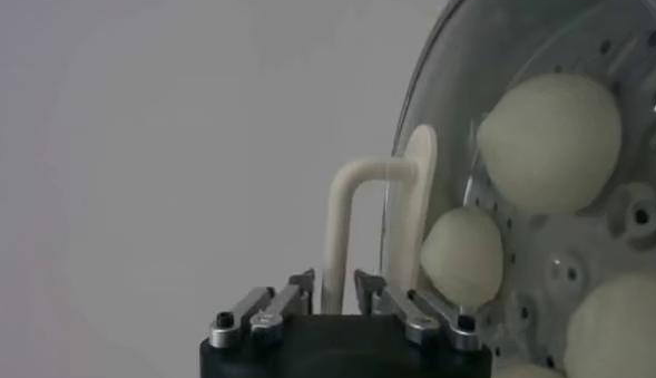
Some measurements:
In camera coordinates, the surface at x=302, y=19 has a depth of 50.6 cm.
In camera coordinates, the surface at x=306, y=6 has a depth of 50.4 cm.
In camera coordinates, the surface at x=605, y=98 has a depth of 18.8 cm.
In camera coordinates, the surface at x=352, y=84 has a depth of 51.8 cm.
In camera coordinates, the surface at x=607, y=260 has a depth of 18.8 cm.
